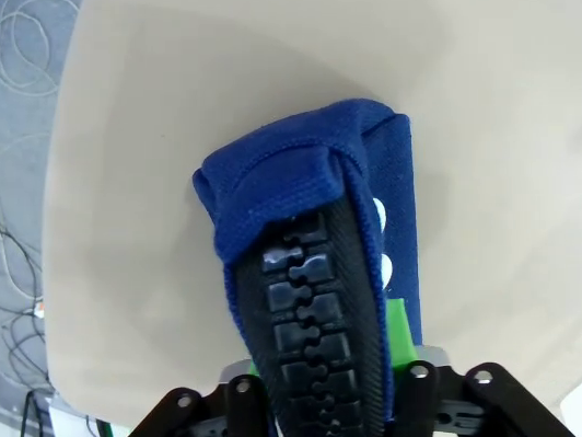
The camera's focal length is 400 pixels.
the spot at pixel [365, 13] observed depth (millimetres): 116
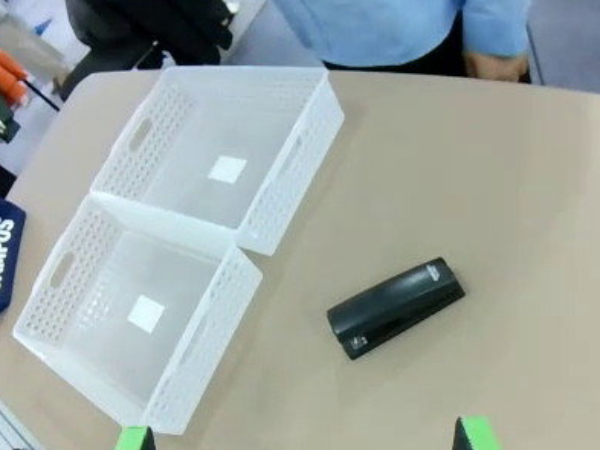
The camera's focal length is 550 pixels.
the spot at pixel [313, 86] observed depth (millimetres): 616
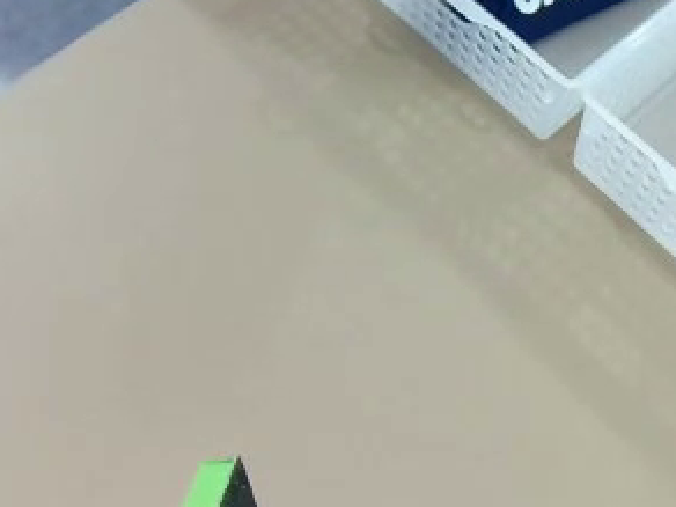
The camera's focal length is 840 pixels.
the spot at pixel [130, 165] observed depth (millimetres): 496
